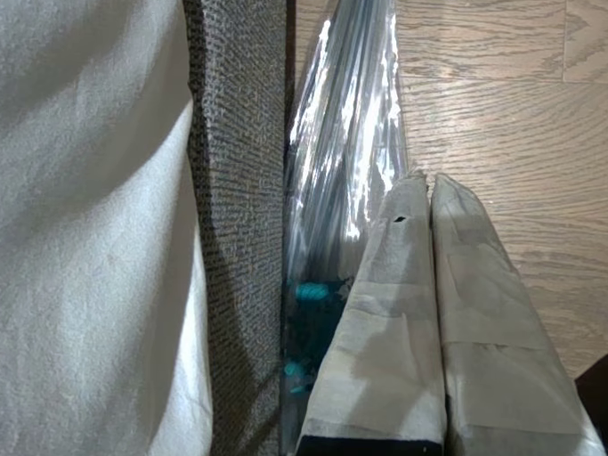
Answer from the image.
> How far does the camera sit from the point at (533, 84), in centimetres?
Looks like 54 centimetres.
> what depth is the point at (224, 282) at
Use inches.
The depth is 12 inches.
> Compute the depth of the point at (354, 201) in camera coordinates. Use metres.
Its depth is about 0.52 metres.
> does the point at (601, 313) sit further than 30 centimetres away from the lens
Yes.
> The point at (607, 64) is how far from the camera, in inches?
I'd estimate 21 inches.
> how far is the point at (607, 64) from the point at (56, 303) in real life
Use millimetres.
Around 547 millimetres, point to point.
